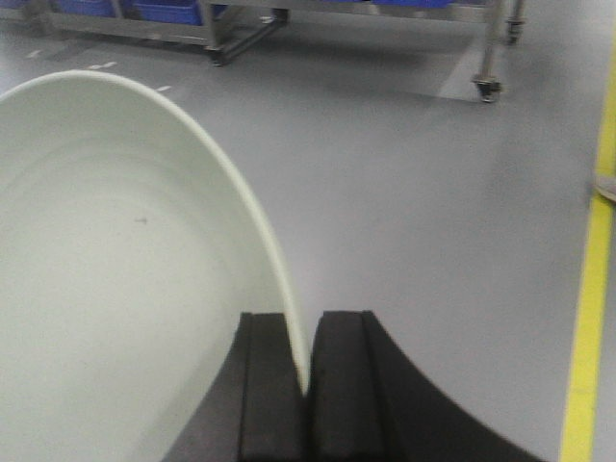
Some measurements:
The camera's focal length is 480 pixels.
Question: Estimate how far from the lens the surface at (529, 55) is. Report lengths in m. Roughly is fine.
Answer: 2.36 meters.

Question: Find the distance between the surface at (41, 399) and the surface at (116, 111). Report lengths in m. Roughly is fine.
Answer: 0.11 meters.

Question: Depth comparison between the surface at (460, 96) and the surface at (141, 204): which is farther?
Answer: The surface at (460, 96).

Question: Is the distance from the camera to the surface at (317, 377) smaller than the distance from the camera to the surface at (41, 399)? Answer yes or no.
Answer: Yes.

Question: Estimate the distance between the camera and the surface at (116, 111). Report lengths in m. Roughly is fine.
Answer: 0.15 meters.

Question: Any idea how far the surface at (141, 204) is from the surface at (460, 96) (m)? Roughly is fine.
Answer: 2.16 meters.

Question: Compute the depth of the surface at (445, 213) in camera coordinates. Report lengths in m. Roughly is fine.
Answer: 1.55 meters.

